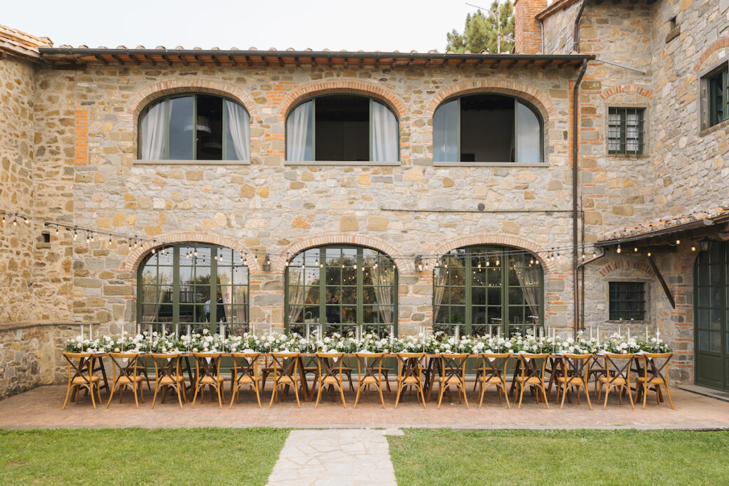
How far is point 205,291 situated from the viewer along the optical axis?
9961mm

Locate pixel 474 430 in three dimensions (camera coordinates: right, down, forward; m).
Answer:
(1.35, 2.29, 6.66)

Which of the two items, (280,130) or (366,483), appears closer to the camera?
(366,483)

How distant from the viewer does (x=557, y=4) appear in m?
10.9

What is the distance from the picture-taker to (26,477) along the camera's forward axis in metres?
5.05

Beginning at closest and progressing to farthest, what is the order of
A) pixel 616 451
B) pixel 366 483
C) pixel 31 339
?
pixel 366 483 → pixel 616 451 → pixel 31 339

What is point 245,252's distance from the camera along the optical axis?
32.2 ft

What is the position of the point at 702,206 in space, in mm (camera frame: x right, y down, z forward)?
(5388, -579, 8680)

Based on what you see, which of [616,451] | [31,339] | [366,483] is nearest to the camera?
[366,483]

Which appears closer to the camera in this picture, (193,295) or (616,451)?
(616,451)

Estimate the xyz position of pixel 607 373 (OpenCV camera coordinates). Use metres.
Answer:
(3.54, 1.89, 7.91)

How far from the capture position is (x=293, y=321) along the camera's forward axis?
999 cm

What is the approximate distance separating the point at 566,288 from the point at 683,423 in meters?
3.32

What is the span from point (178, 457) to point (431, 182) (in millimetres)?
6367

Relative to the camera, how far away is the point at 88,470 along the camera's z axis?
5.20 metres

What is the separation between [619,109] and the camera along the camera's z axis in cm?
1024

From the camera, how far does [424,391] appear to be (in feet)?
27.0

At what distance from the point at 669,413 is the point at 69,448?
7633mm

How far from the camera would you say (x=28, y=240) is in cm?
947

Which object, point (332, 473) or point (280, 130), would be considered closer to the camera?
point (332, 473)

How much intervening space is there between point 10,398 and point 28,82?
5.35 m

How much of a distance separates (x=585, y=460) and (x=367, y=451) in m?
2.23

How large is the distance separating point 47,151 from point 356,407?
23.3 ft
